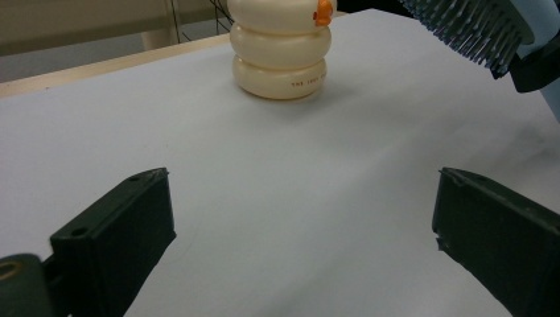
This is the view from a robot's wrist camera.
What's the range from the camera to the cup @ x=280, y=56?
Answer:
The cup @ x=280, y=56 sits about 0.263 m away.
The bristles @ x=472, y=25 — depth?
Answer:
0.164 m.
How far apart, point to point, are point x=37, y=120 and point x=348, y=167?
Answer:
About 0.282 m, straight-line.
Guess how far point x=348, y=167 is from the lens.
Answer:
Maybe 0.230 m.
Which is the more distant of point x=37, y=120 and point x=429, y=175?
Answer:
That would be point x=37, y=120.
In this image, which is closer: point x=98, y=91 or point x=82, y=161?
Answer:
Should be point x=82, y=161.
How far into the scene is point x=231, y=210, counting from the camera?
Answer:
Close to 0.192 m.
Find the distance between the cup @ x=280, y=56 and the bristles @ x=472, y=25.
Answer:
0.149 m
